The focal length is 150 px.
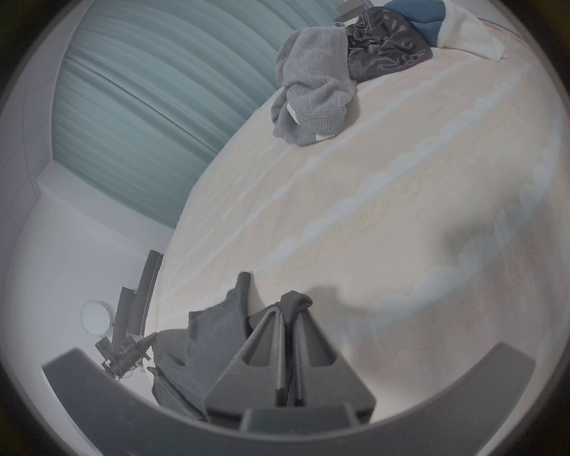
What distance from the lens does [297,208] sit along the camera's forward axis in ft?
0.504

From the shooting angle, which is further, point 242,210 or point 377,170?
point 242,210

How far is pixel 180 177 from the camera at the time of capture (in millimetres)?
1493

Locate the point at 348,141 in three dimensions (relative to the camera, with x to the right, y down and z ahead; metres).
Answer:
(0.068, -0.092, 0.142)

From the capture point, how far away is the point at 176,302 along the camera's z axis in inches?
12.68

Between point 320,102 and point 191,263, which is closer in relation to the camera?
point 320,102

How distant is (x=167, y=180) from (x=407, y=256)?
2.112 meters

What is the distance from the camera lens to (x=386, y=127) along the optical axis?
115 mm

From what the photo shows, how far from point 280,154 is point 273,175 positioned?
4.8 cm

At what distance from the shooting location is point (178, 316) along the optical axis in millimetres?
276

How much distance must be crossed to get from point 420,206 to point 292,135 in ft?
0.610

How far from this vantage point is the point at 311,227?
0.131 m

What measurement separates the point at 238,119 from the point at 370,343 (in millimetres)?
1515

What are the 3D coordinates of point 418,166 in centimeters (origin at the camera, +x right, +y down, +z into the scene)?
(9.6, -4.5, 8.4)

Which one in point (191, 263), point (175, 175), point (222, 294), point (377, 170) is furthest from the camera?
point (175, 175)

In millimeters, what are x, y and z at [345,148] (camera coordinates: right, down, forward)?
(63, -83, 142)

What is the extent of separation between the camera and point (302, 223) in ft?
0.462

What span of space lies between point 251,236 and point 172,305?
0.368 metres

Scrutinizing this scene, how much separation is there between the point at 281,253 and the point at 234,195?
211 mm

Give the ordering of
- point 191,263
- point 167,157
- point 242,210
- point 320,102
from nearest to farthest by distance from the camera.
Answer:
point 320,102 → point 242,210 → point 191,263 → point 167,157

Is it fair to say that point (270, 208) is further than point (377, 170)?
Yes

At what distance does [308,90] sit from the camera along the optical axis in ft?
0.480

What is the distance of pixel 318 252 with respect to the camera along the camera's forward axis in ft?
0.381
